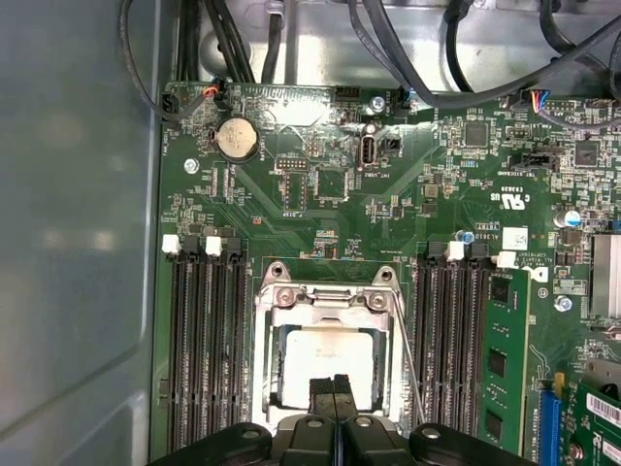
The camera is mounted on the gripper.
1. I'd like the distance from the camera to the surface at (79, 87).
Depth: 13.0 centimetres.
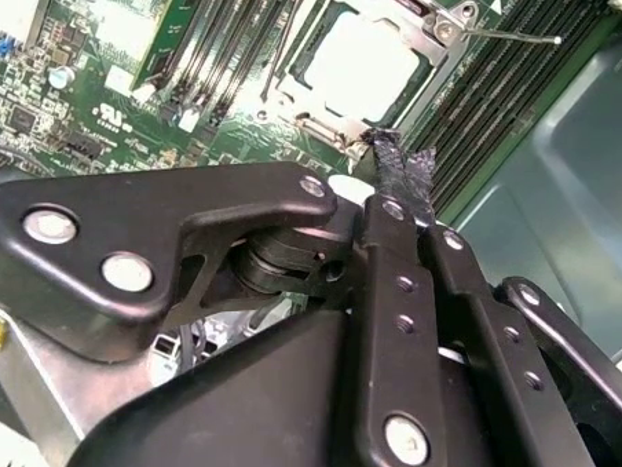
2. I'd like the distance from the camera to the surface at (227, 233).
Depth: 9.6 centimetres.
